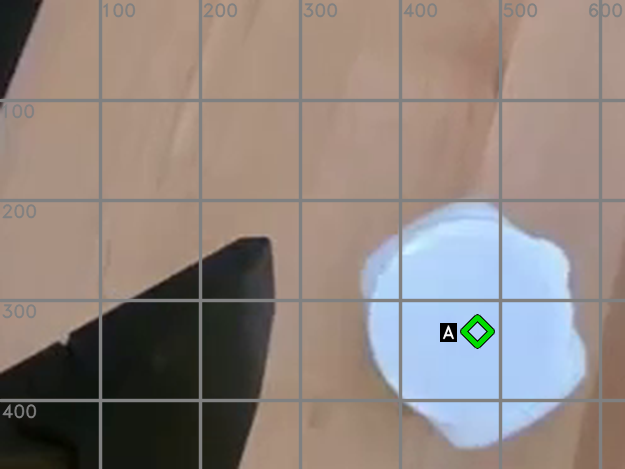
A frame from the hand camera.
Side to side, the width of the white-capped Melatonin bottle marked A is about 4.1 cm.
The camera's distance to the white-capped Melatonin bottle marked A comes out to 15.3 cm.
